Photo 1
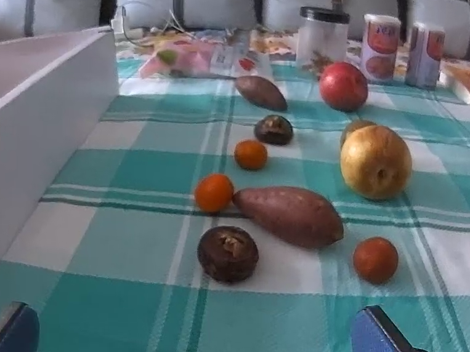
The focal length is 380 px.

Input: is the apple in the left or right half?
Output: right
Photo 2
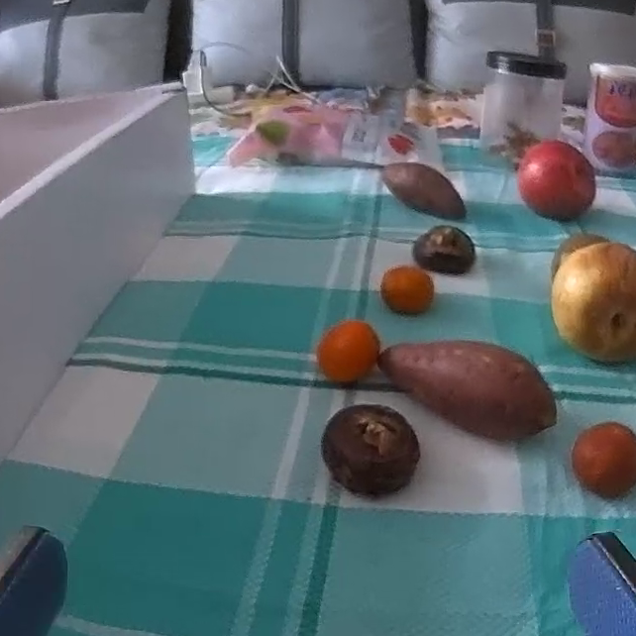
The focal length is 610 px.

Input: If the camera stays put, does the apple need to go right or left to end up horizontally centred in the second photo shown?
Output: left
